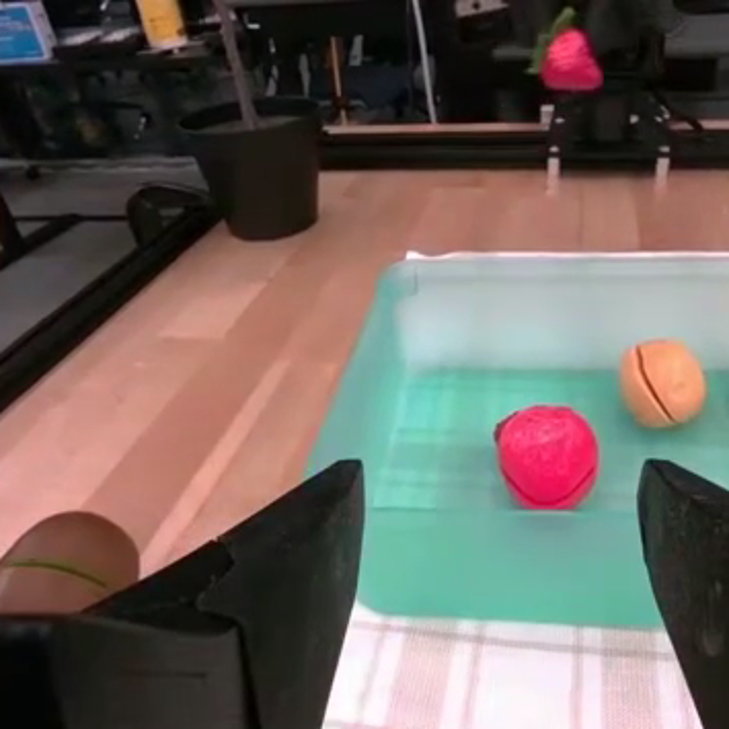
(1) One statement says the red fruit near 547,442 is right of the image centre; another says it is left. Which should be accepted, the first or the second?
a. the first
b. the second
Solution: a
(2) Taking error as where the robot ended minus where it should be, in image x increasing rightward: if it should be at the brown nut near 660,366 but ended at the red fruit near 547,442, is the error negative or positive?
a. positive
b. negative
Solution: b
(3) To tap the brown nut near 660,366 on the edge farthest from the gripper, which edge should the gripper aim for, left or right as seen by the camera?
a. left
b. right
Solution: b
